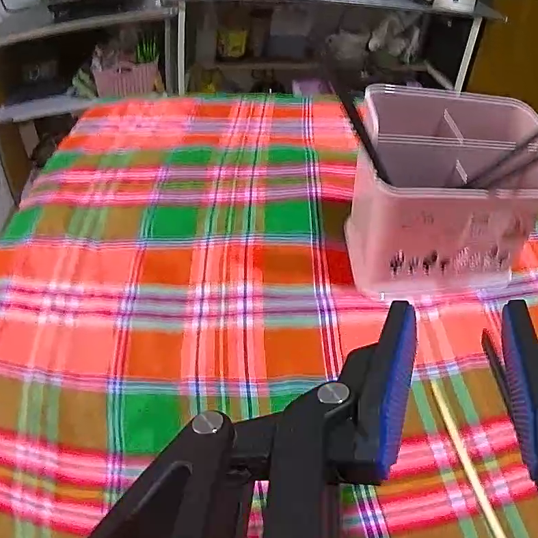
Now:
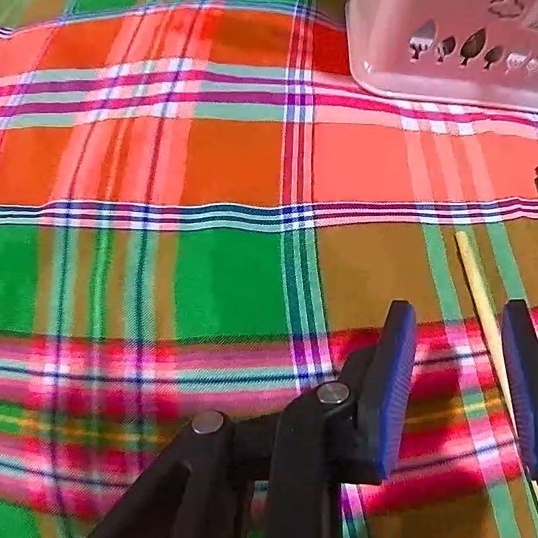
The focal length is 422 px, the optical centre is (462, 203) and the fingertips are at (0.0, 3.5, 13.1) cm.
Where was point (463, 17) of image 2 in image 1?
[419, 246]
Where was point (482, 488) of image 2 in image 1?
[456, 523]
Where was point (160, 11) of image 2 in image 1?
[218, 243]
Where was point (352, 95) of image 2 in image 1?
[358, 303]
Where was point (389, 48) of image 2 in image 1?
[377, 270]
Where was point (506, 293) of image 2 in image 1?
[465, 415]
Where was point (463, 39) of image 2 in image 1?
[422, 258]
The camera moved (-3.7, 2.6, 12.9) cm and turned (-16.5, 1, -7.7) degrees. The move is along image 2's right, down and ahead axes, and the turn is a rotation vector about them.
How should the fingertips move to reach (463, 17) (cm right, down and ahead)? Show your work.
In image 1: (419, 246)
Lens distortion: too large to triangulate
Estimated depth: about 18.8 cm
Right of the camera: about 0.1 cm
Down from the camera: about -8.9 cm
Offset = (right, down, depth) - fingertips = (0.1, -8.9, 18.8) - (0.0, 3.5, 13.1) = (0.1, -12.4, 5.7) cm
If I closed now, would that point be between the fingertips? no
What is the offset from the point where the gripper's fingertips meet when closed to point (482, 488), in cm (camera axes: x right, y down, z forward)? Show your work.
In image 1: (456, 523)
Lens distortion: too large to triangulate
Estimated depth: about 12.4 cm
Right of the camera: about 0.7 cm
Down from the camera: about 10.0 cm
Offset = (right, down, depth) - fingertips = (0.7, 10.0, 12.4) - (0.0, 3.5, 13.1) = (0.7, 6.5, -0.7) cm
If I closed now, would that point be between the fingertips? no
